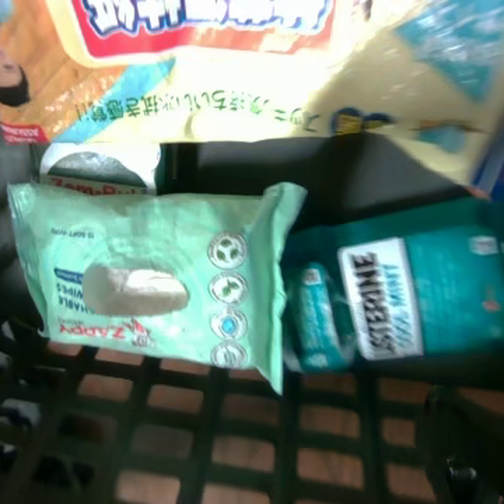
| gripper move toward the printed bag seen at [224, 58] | right by 0.9 centimeters, up by 6.4 centimeters, forward by 9.2 centimeters |
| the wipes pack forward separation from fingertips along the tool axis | 8.3 centimeters |
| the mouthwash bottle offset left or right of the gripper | right by 8.9 centimeters |
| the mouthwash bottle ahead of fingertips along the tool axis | 8.4 centimeters |
